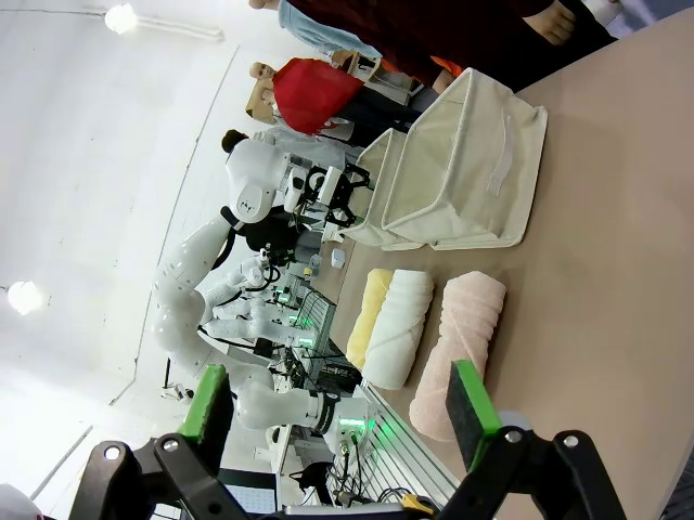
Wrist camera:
distant one of point (64, 326), point (612, 358) - Point (64, 326)
relative depth point (138, 225) wrt point (418, 495) - 3817 mm
point (530, 183) depth value - 487 mm
nearer of point (123, 427) and point (498, 274) - Point (498, 274)
